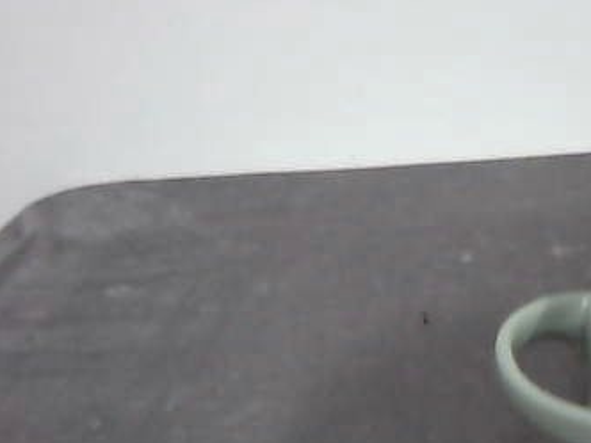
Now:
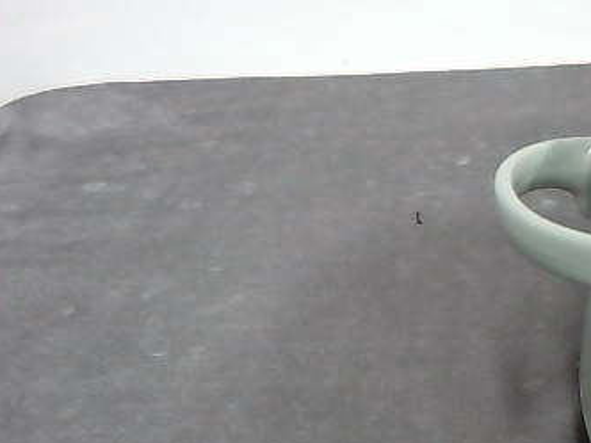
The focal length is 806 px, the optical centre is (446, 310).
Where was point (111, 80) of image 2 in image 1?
[130, 178]
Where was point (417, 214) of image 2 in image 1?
[424, 314]
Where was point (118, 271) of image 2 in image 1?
[142, 380]
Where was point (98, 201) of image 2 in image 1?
[122, 306]
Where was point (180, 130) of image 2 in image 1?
[198, 229]
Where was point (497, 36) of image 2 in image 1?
[497, 129]
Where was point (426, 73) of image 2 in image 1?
[430, 165]
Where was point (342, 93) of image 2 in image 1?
[351, 187]
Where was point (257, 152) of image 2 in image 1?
[271, 250]
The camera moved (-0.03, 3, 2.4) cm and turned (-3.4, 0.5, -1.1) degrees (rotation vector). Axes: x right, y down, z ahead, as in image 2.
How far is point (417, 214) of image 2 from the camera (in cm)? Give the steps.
In image 1: (424, 314)
Lens distortion: small
Without the rotation = (424, 314) rotated by (3.4, -0.5, 1.1) degrees = (417, 266)
Disparity in y = 266 − 214 = 52 px
Pixels from centre = 266 − 310 = -44 px
Depth = (focal length × move down − pixels from centre × move ahead) ÷ disparity = (806 × 3 − (-44) × 2.4) ÷ 52 = (2418 − (-105.6)) ÷ 52 = 2523.6 ÷ 52 = 48.5 cm
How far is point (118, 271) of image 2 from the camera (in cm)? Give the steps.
In image 1: (142, 380)
Lens distortion: small
Without the rotation = (142, 380) rotated by (3.4, -0.5, 1.1) degrees = (134, 326)
Disparity in y = 326 − 271 = 55 px
Pixels from centre = 326 − 310 = 16 px
Depth = (focal length × move down − pixels from centre × move ahead) ÷ disparity = (806 × 3 − 16 × 2.4) ÷ 55 = (2418 − 38.4) ÷ 55 = 2379.6 ÷ 55 = 43.3 cm
